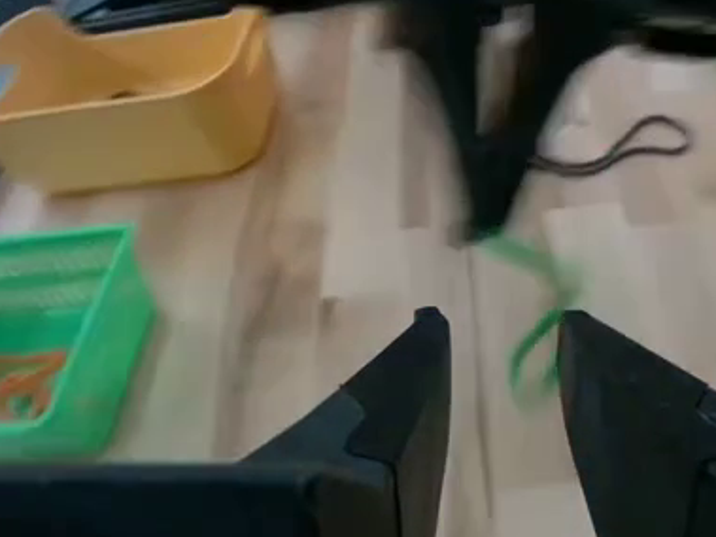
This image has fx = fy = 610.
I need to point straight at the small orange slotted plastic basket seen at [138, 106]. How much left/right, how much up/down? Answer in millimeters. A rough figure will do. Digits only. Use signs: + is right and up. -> [-194, +1]
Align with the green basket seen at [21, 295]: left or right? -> left
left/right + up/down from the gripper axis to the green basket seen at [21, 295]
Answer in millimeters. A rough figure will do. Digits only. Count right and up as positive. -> [-258, -101]
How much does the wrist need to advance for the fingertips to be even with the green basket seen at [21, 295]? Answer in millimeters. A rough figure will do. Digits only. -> 219
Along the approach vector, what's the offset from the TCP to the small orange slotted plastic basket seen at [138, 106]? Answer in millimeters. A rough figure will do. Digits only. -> 263
